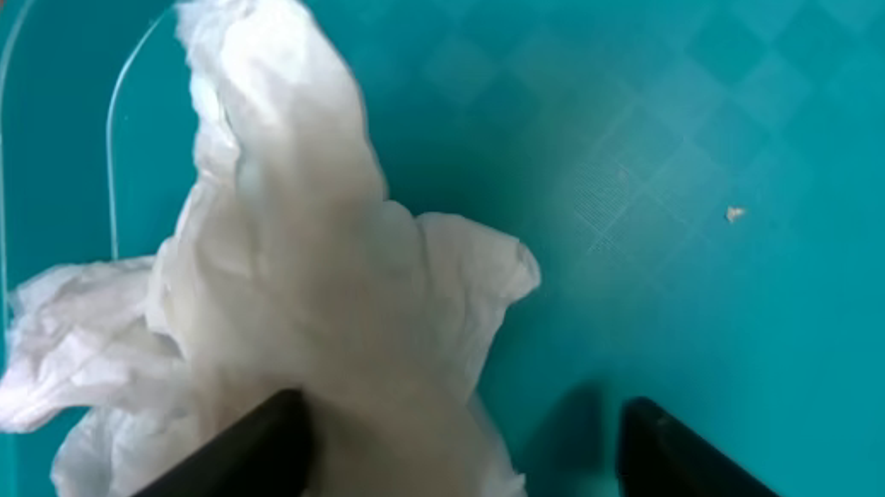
**In the hand cam, gripper up or down to aim squarely at the crumpled white napkin seen at [286, 301]? Answer in JSON.**
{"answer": "up"}

**Which side would I find the crumpled white napkin seen at [286, 301] on relative to my fingers, left or right? Answer in JSON.**
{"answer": "left"}

**Tell me how far into the scene the crumpled white napkin seen at [286, 301] sits, measured from the camera. Answer in cm. Answer in JSON.**
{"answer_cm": 9.6}

